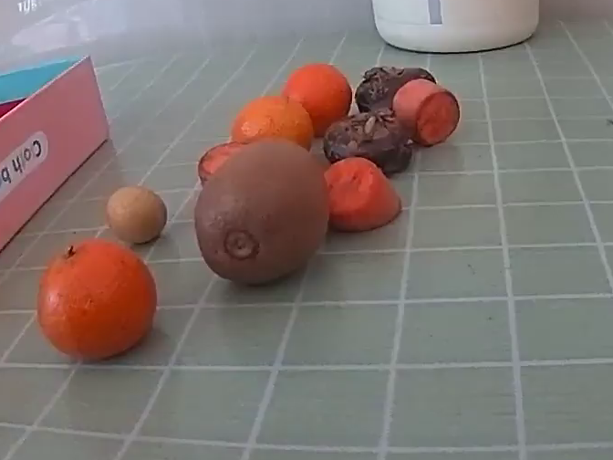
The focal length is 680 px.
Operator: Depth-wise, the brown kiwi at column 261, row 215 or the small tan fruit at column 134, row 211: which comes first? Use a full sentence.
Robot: Comparing the brown kiwi at column 261, row 215 and the small tan fruit at column 134, row 211, the smaller distance from the camera belongs to the brown kiwi.
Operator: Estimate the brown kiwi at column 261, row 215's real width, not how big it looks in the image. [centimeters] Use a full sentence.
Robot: To fit around the brown kiwi at column 261, row 215, the fingers should spread 4.7 centimeters.
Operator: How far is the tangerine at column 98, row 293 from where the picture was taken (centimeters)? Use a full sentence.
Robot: Along the camera's viewing axis, the tangerine at column 98, row 293 is 20.9 centimeters out.
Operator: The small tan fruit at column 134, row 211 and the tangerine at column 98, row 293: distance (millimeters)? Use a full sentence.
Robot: The small tan fruit at column 134, row 211 and the tangerine at column 98, row 293 sit about 79 millimeters from each other.
